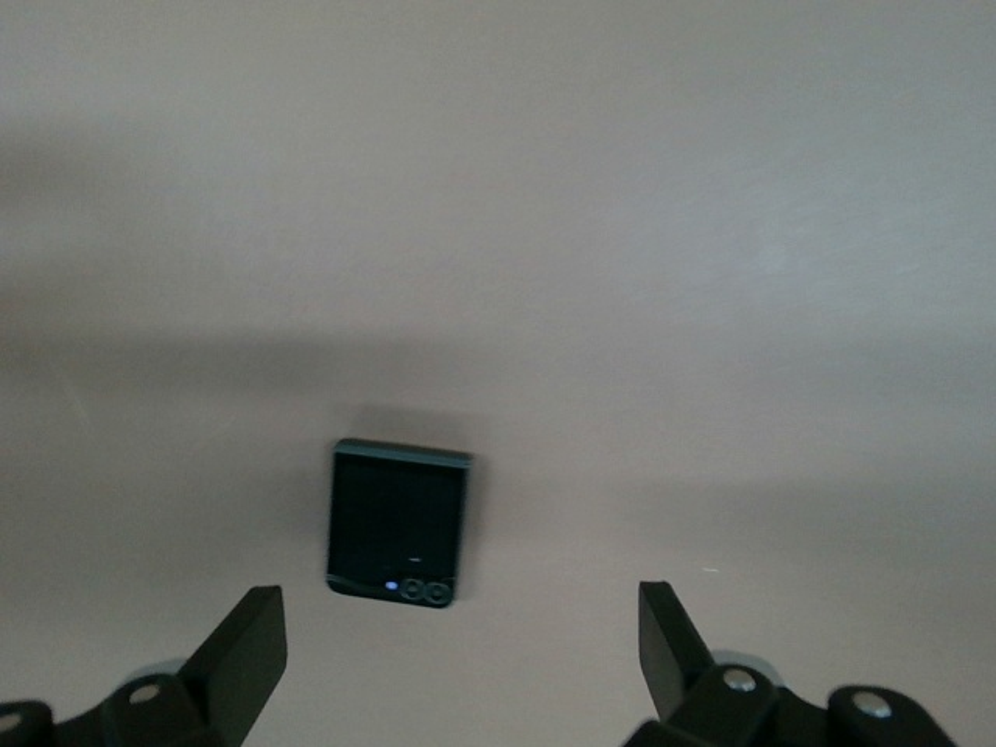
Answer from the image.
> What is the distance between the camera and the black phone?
0.311 m
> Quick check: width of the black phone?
0.069 m
